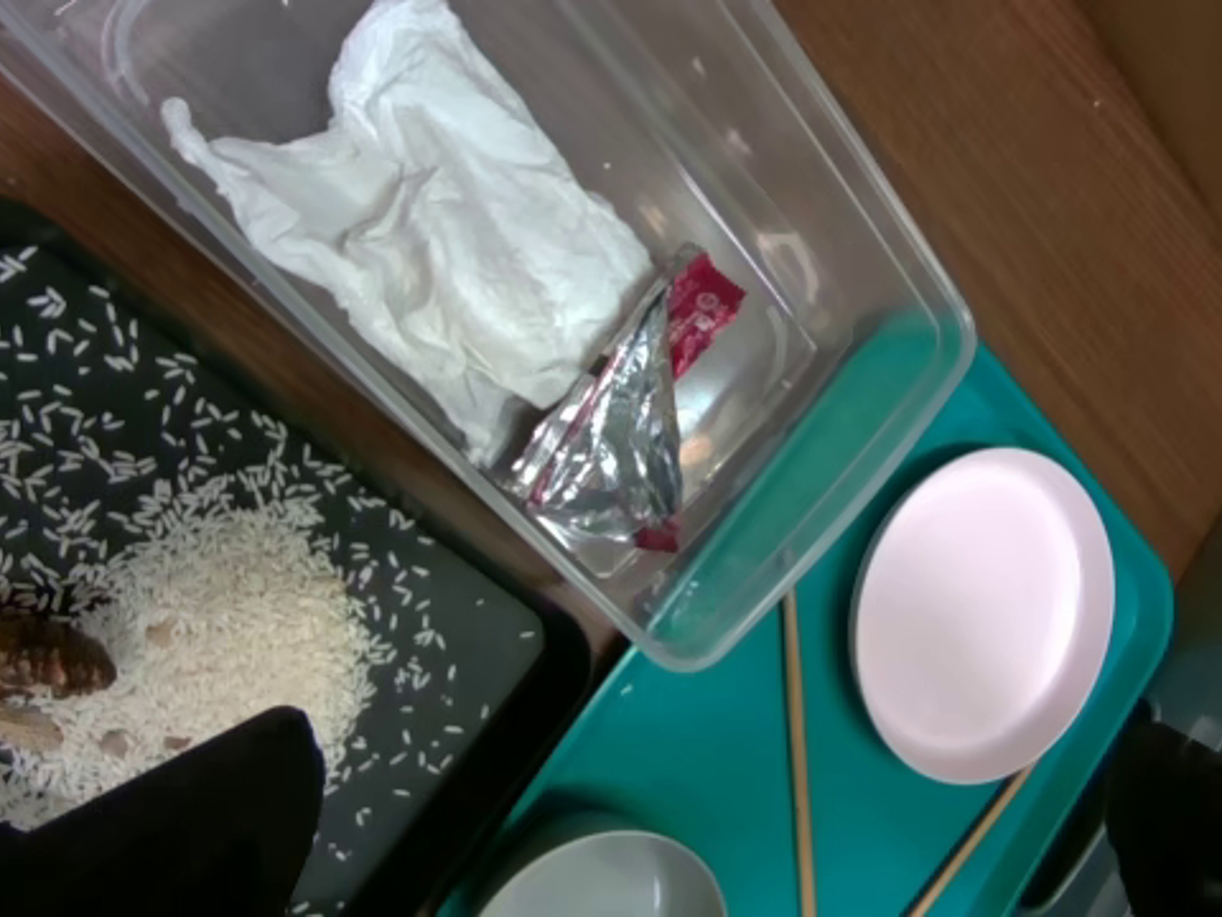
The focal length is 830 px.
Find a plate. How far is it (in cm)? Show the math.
Pixel: (983, 599)
Edge pixels: (929, 776), (1036, 455)
Apparent size = √((1036 − 929)² + (776 − 455)²) = 338 px
True size ≈ 18.8 cm
Distance = focal length × true size ÷ apparent size = 830 × 18.8 ÷ 338 = 46.2 cm
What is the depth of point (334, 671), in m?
0.329
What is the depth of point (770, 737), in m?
0.419
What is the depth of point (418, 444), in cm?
34.0
